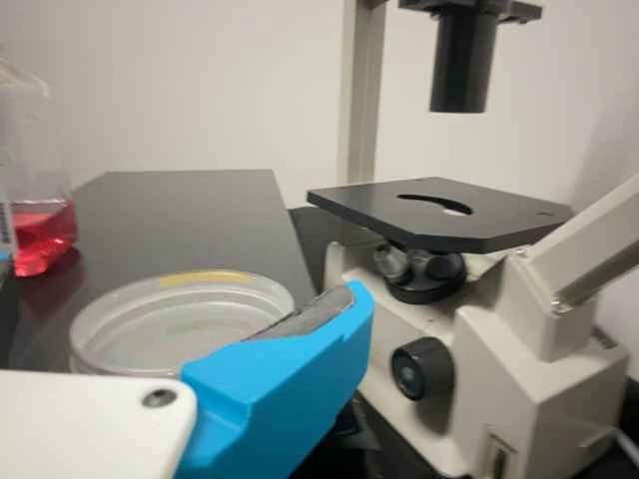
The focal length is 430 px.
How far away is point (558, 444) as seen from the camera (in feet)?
0.97

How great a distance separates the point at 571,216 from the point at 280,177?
83.7 cm

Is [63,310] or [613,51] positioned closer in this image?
[63,310]

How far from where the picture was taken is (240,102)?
104.9 cm

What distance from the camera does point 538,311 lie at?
0.962ft

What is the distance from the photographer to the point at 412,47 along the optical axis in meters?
1.04

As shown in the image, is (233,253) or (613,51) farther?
(613,51)

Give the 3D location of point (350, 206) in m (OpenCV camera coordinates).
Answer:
(0.026, -0.028, 0.368)

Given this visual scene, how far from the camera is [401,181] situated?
476 millimetres

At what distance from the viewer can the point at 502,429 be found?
29.6 centimetres

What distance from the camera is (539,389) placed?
11.05 inches

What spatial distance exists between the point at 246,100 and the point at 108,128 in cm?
33.1

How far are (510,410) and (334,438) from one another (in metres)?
0.19

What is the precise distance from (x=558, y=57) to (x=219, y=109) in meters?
0.73

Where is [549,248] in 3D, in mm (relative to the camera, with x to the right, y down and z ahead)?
(151, 7, 290)

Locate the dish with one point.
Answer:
(180, 319)

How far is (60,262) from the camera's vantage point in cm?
30.7

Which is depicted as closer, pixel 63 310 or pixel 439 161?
pixel 63 310
